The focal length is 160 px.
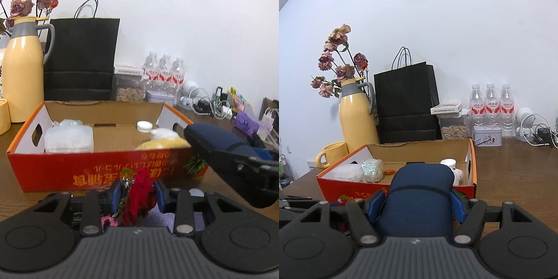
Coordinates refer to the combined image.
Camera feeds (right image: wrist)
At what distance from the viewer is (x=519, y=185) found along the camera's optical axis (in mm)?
286

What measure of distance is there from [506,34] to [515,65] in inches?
5.64

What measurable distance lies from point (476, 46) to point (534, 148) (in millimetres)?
462

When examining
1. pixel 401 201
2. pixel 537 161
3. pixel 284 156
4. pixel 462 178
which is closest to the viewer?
pixel 401 201

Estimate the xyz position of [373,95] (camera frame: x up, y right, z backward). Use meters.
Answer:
(0.163, -0.163, -0.553)

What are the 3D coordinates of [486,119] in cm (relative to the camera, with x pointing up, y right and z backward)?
(8.4, 26.7, -58.8)

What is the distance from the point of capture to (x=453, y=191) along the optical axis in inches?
4.67

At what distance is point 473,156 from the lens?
0.29 m

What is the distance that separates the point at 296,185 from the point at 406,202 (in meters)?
0.55

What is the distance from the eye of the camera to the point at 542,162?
35.4cm

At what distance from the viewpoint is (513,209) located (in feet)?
0.24

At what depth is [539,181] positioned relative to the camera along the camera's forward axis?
279mm

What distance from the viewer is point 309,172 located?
1.717 feet

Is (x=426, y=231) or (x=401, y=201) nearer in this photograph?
(x=426, y=231)

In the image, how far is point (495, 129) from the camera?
1.679 ft

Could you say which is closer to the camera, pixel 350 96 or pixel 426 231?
pixel 426 231

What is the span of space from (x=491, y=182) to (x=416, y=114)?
15.31 inches
